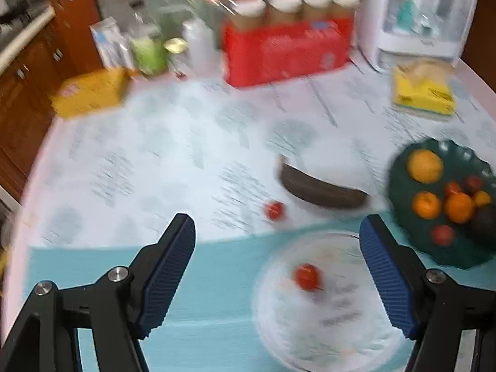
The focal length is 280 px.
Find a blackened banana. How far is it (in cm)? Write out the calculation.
Location: (312, 190)
Edge pixels: (280, 172), (358, 206)
Span in the image = sqrt((358 - 280)^2 + (206 - 172)^2) = 85 px
True span ≈ 12.3 cm
Distance = focal length * true span / span in the image = 280 * 12.3 / 85 = 40.5 cm
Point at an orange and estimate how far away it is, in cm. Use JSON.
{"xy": [459, 207], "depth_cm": 33.3}
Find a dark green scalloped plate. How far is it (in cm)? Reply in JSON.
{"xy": [461, 163], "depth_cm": 41.5}
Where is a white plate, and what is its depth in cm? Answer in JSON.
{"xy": [335, 332], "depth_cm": 27.5}
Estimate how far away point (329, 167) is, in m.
0.438
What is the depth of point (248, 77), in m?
0.543
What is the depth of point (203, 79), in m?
0.600
